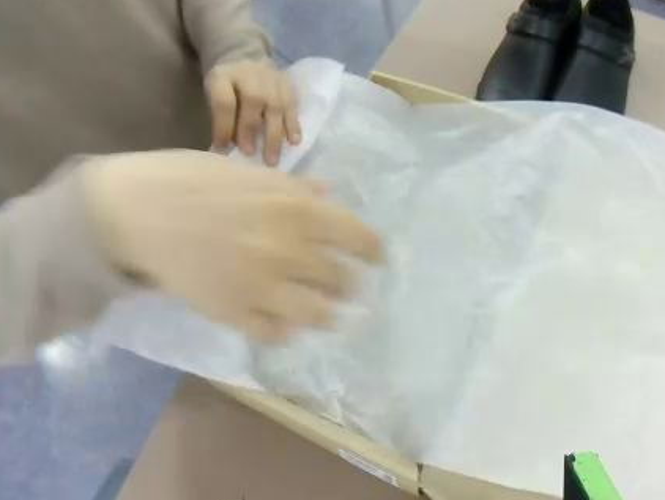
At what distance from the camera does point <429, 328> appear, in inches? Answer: 16.8 inches
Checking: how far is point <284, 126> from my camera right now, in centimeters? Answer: 47.9 centimeters
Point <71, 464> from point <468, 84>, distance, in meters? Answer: 1.554 meters
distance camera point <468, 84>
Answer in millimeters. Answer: 689 millimeters
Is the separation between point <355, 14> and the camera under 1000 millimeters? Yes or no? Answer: no
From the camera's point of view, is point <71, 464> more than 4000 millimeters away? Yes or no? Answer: no
